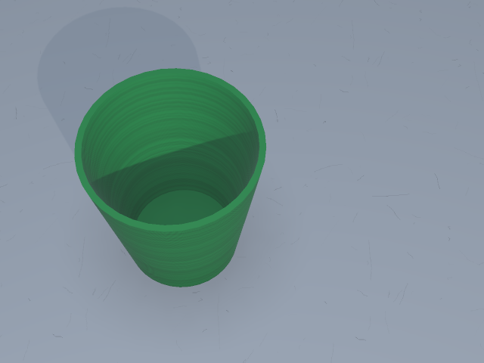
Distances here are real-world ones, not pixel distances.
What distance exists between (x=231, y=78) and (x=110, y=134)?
5.01 inches

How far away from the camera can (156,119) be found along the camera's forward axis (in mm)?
392

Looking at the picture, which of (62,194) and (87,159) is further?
(62,194)

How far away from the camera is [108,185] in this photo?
1.268 feet

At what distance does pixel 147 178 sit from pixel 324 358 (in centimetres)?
13.2

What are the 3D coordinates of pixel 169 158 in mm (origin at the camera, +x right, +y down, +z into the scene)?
(-38, -12, 418)

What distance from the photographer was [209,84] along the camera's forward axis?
14.54 inches

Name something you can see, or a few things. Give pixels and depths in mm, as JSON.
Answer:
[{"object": "cup", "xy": [173, 169], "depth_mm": 426}]

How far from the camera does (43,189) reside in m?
0.45

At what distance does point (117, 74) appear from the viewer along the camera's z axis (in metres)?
0.48

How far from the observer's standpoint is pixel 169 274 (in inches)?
15.58

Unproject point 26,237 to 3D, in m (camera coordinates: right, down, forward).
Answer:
(-0.118, 0.031, 0.431)

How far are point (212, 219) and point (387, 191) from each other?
149 mm

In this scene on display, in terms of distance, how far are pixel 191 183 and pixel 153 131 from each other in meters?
0.05

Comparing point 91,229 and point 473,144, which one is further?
point 473,144

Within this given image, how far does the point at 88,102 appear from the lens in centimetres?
47.5

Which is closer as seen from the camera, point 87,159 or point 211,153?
point 87,159

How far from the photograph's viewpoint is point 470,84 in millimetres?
483
